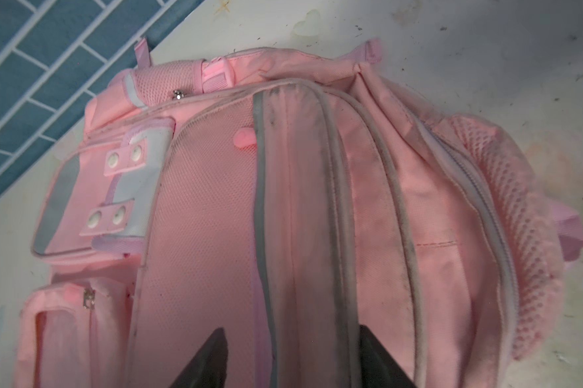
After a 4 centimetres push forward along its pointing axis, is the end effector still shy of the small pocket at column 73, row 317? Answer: yes
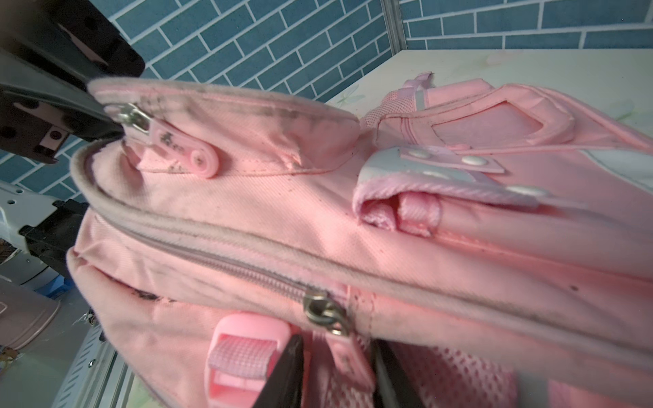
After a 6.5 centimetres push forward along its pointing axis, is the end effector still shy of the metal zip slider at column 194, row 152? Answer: no
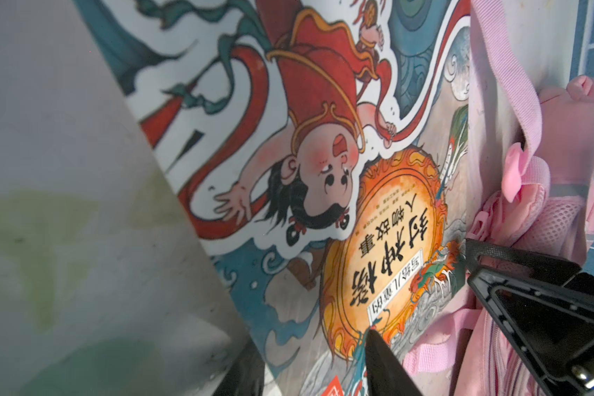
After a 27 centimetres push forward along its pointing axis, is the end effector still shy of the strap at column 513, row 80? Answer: no
